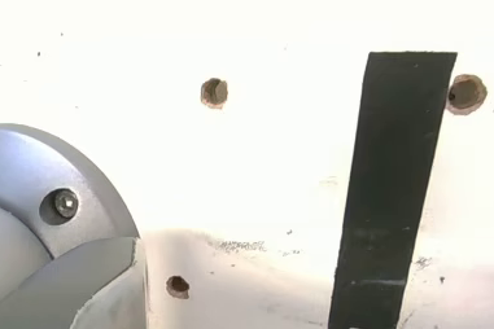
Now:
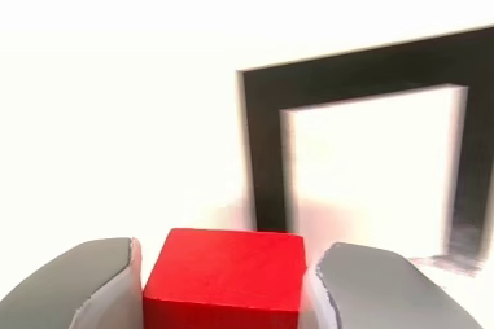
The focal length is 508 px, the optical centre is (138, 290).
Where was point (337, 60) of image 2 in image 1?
out of view
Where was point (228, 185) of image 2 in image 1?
out of view
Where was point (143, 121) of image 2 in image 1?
out of view
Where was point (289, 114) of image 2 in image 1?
out of view
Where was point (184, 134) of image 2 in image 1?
out of view
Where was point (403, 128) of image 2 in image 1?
out of view
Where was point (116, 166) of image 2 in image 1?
out of view
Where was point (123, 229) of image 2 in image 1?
out of view
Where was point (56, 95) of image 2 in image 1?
out of view
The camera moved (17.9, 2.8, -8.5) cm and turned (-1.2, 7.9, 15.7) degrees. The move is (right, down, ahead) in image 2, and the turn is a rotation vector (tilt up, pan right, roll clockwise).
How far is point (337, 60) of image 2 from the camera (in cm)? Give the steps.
In image 1: out of view, so can't triangulate
Depth by eye ~ 18.6 cm
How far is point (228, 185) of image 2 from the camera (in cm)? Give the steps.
In image 1: out of view, so can't triangulate
Depth by eye ~ 21.8 cm
